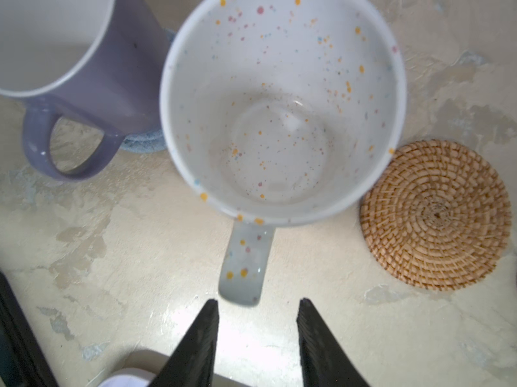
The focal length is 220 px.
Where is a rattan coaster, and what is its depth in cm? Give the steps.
Pixel: (435, 214)
Opposite edges: (396, 277), (483, 158)
Span in pixels = √((483 − 396)² + (277 − 158)²) = 147 px
Physical span ≈ 10.7 cm
Distance = focal length × physical span ÷ span in pixels = 220 × 10.7 ÷ 147 = 16.0 cm
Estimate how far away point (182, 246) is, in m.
0.18
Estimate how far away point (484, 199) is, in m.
0.16
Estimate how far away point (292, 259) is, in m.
0.18
